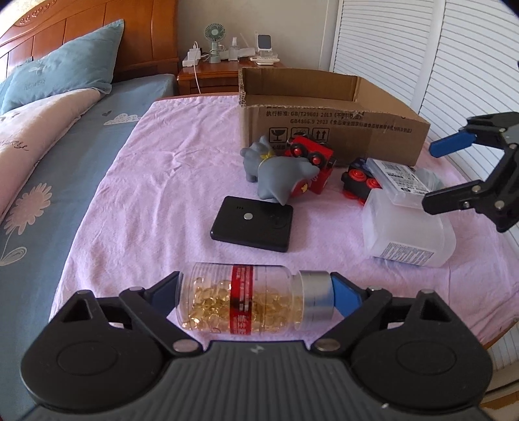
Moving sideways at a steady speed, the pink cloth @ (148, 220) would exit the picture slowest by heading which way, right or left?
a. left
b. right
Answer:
b. right
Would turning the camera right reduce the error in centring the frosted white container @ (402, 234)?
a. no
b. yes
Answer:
b. yes
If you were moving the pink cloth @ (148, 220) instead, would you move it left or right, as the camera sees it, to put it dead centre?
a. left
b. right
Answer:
b. right
